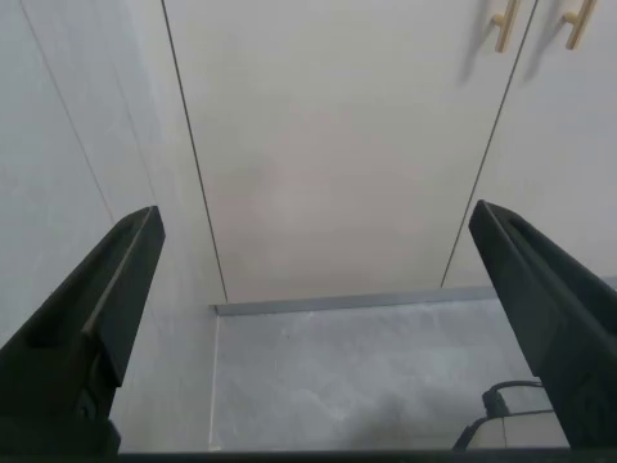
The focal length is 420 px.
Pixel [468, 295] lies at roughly 0.86 m from the camera.
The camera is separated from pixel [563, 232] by 0.71 m.
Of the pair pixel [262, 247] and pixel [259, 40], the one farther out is pixel [262, 247].
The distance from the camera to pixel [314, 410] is 0.71 m.
